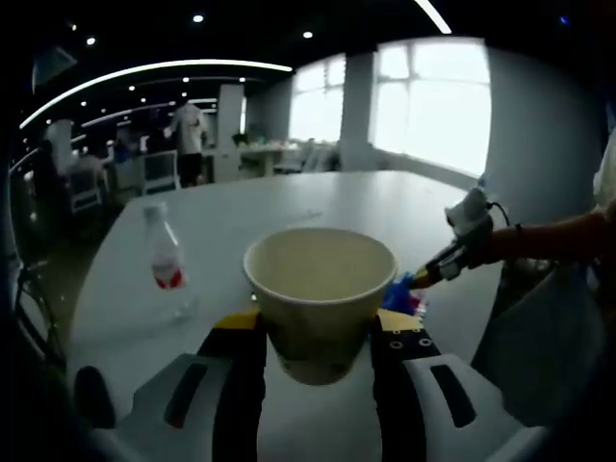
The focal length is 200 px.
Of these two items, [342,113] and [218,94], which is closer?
[342,113]

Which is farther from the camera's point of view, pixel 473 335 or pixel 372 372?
pixel 473 335

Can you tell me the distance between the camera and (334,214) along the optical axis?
68.6 cm

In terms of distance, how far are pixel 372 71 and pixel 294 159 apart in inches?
76.09

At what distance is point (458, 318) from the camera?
0.888 ft

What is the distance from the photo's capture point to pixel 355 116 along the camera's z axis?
113.60 inches

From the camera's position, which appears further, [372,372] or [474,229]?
[474,229]

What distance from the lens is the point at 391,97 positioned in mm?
2315

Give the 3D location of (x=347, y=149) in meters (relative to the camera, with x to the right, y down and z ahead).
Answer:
(0.267, -0.633, 1.609)

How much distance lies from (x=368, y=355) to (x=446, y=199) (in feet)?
3.919

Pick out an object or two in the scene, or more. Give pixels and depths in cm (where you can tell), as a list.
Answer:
- white table (288, 207): 71.5 cm
- person (189, 135): 201.8 cm
- small water bottle (166, 253)
- blue packet (401, 294): 29.6 cm
- cream paper cup (320, 288): 12.7 cm

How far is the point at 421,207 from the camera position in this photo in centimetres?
86.3

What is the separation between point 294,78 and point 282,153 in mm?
2274

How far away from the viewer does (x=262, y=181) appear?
1052 millimetres

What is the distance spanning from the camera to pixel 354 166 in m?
1.648

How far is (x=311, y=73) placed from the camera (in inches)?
136.17

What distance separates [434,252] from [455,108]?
2.270 m

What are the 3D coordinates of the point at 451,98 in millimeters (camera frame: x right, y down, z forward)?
(1601, -1495, 1653)
